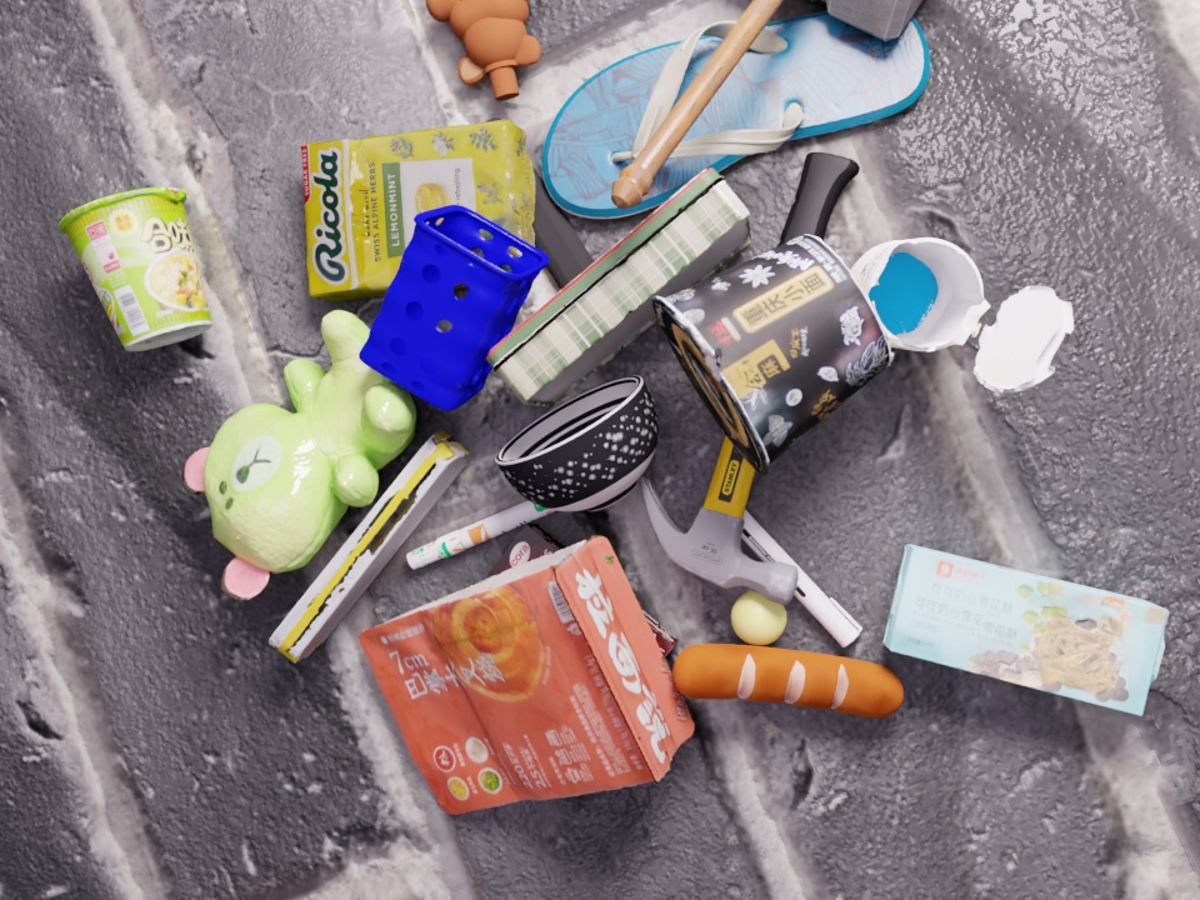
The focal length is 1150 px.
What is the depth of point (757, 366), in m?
0.700
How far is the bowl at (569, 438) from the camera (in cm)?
82.4
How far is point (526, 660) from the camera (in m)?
0.789
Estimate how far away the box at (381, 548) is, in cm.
87.8
